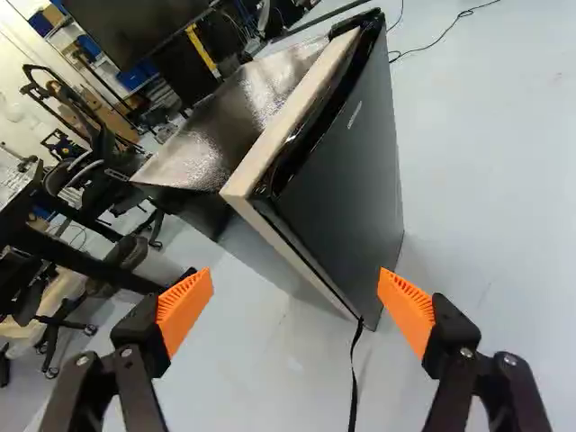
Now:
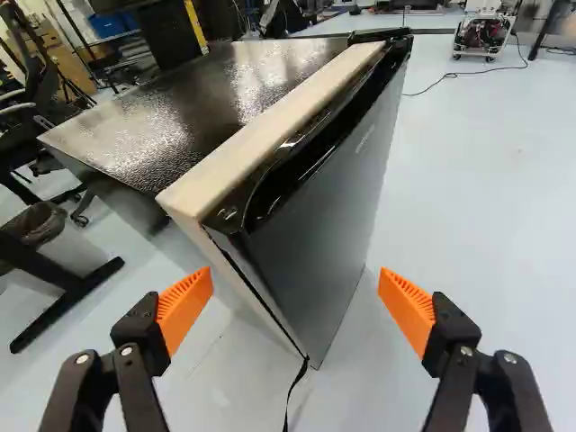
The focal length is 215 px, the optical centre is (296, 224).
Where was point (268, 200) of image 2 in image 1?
[285, 175]
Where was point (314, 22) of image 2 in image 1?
[309, 7]
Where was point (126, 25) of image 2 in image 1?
[147, 73]
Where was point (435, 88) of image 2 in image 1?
[450, 32]
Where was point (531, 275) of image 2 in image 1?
out of view
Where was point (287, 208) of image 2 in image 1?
[299, 179]
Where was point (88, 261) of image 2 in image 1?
[170, 274]
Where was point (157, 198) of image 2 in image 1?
[220, 192]
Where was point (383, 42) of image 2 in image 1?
[358, 28]
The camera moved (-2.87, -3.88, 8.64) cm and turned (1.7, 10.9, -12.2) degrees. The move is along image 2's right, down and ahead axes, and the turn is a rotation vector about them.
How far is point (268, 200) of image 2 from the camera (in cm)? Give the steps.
Match in image 1: (285, 175)
Lens distortion: small
Corrected for the turn = (285, 175) rotated by (-1.7, -10.9, 12.2) degrees = (254, 175)
Parallax in y = 175 − 200 = -25 px
Pixels from centre = 175 − 224 = -49 px
Depth = (focal length × move down − pixels from centre × move ahead) ÷ parallax = (215 × (-3.88) − (-49) × 8.64) ÷ (-25) = (-834.2 − (-423.36)) ÷ (-25) = -410.84 ÷ (-25) = 16.4 cm
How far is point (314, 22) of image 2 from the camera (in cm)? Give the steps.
Match in image 1: (309, 7)
Lens distortion: small
Corrected for the turn = (309, 7) rotated by (-1.7, -10.9, 12.2) degrees = (312, 25)
Parallax in y = 25 − 22 = 3 px, too small to triangulate
Depth ≈ 466.5 cm
